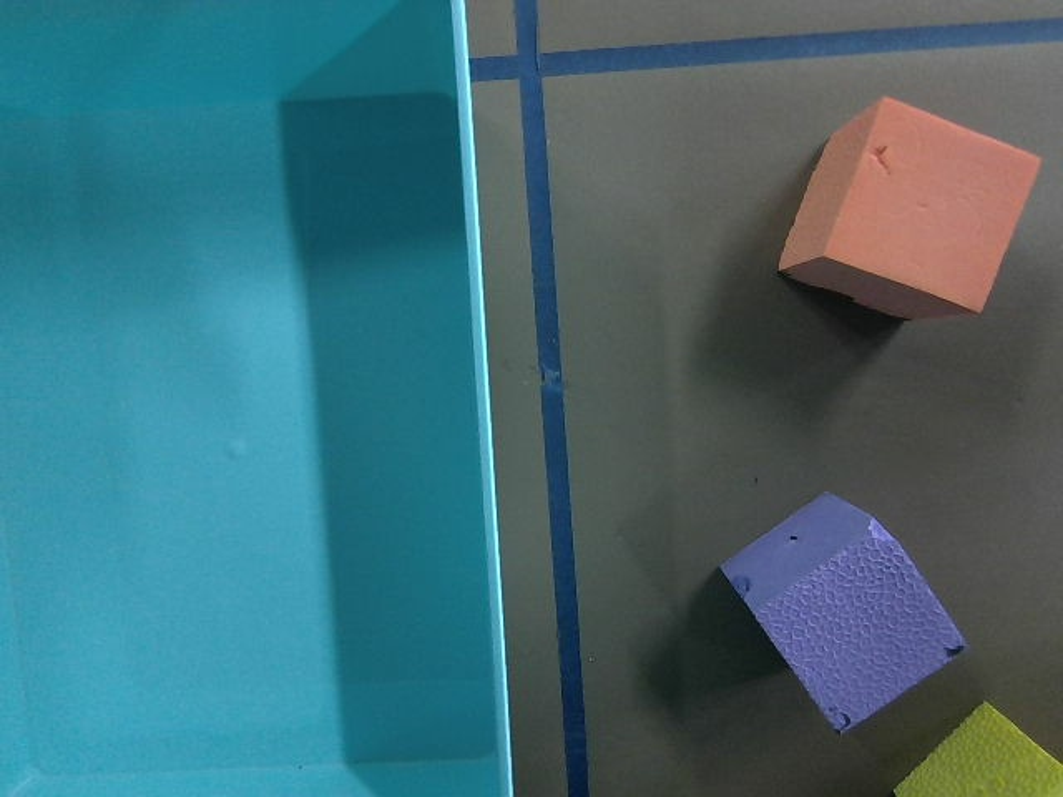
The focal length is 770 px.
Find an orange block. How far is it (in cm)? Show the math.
Pixel: (914, 203)
Opposite edges: (813, 177), (1003, 252)
Apparent size = √((1003 − 813)² + (252 − 177)²) = 204 px
Physical size ≈ 7.8 cm
Distance from the camera = focal length × physical size ÷ apparent size = 770 × 7.8 ÷ 204 = 29.4 cm
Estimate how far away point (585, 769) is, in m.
0.361
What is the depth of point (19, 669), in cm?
35.8
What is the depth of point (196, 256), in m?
0.340
